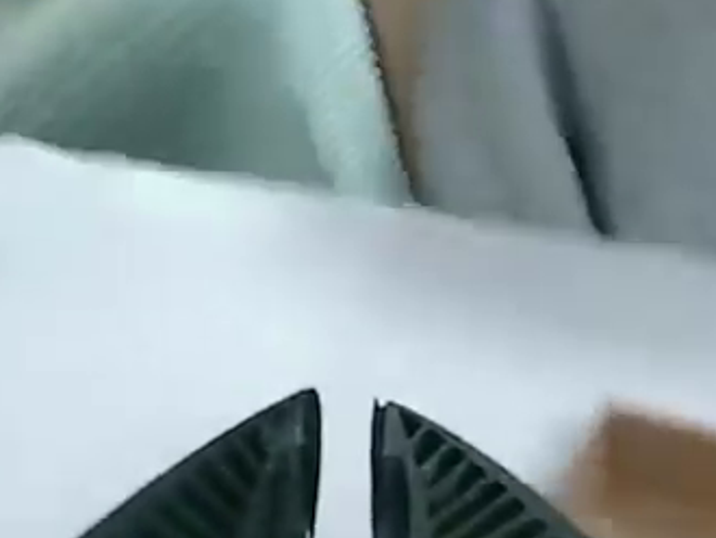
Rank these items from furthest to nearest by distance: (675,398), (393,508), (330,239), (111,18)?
1. (111,18)
2. (330,239)
3. (675,398)
4. (393,508)

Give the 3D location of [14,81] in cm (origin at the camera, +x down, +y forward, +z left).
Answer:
(-17.0, 90.3, 31.2)

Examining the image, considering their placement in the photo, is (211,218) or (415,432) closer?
(415,432)

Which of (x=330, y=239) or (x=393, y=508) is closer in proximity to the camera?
(x=393, y=508)

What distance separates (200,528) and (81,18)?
3.051ft

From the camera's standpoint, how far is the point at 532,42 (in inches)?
21.76

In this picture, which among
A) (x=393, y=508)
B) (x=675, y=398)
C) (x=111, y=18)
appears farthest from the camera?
(x=111, y=18)

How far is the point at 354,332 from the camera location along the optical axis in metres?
0.52

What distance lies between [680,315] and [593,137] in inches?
5.40

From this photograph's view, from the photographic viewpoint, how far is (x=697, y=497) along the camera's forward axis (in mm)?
391

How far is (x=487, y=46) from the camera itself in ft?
1.86

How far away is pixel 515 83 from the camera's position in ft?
1.88

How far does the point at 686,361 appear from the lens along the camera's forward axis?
46.1cm

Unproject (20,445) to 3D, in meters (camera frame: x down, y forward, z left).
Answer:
(0.089, 0.499, 0.170)

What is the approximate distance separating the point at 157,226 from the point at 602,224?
28.0cm

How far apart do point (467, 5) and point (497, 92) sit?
55mm

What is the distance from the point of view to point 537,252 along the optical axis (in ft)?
1.79

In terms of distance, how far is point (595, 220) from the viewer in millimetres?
608

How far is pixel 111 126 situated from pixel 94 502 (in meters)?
0.61

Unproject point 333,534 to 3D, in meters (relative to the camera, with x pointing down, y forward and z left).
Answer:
(0.116, 0.426, 0.011)

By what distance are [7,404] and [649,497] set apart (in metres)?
0.33

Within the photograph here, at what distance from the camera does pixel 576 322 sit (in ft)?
1.64

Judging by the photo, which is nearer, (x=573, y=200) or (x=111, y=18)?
(x=573, y=200)
